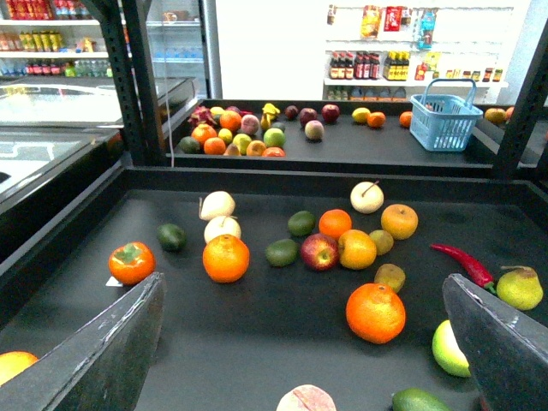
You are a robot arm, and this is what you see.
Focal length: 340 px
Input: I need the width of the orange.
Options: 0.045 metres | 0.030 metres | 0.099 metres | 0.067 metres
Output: 0.099 metres
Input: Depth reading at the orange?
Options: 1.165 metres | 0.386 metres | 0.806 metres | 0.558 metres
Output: 0.558 metres
